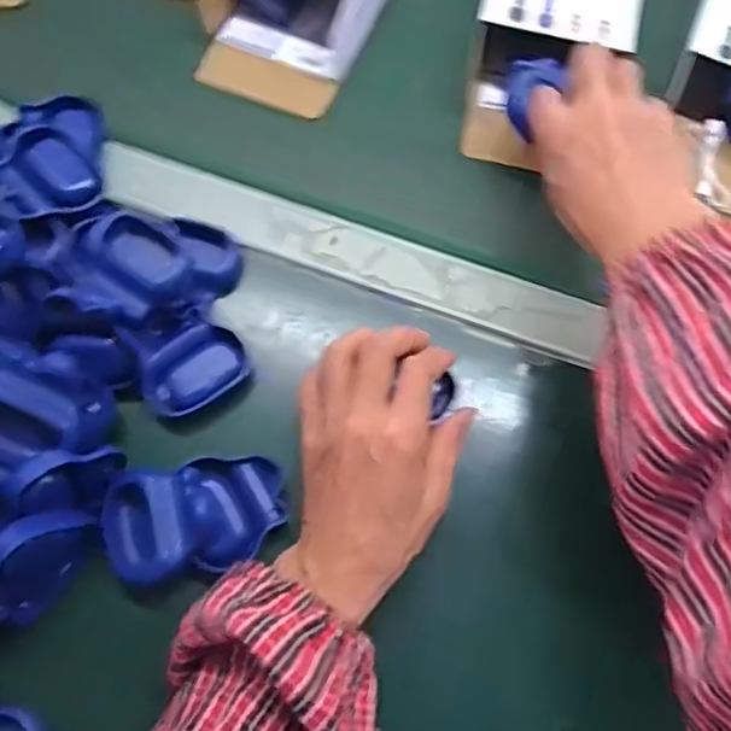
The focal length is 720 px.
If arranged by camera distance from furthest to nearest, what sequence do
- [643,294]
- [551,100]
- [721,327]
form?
[551,100] → [643,294] → [721,327]

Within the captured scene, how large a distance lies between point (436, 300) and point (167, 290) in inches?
6.28

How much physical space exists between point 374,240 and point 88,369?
0.614ft

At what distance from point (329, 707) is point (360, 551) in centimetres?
7.1

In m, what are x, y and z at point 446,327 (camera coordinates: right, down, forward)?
(0.050, -0.023, 0.442)

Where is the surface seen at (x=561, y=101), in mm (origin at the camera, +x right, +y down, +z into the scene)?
(110, -147, 405)

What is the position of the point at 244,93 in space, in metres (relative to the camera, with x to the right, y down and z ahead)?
(-0.086, -0.193, 0.513)

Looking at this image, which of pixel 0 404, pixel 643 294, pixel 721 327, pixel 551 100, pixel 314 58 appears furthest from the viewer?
pixel 314 58

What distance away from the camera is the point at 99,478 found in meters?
0.392

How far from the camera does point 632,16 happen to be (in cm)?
46.9

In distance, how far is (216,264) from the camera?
17.00 inches

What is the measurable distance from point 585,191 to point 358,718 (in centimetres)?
27.9

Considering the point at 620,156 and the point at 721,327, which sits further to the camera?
the point at 620,156

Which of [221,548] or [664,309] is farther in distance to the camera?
[221,548]

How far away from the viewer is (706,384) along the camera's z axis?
0.298 meters

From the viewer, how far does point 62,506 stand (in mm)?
373

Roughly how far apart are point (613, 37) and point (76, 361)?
0.383 metres

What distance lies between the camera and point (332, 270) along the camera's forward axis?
1.485 feet

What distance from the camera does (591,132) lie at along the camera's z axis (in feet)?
1.218

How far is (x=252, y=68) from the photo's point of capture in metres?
0.506

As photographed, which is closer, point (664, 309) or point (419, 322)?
point (664, 309)

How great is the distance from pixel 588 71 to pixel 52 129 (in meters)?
0.322

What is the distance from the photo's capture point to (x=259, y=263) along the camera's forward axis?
0.452 m
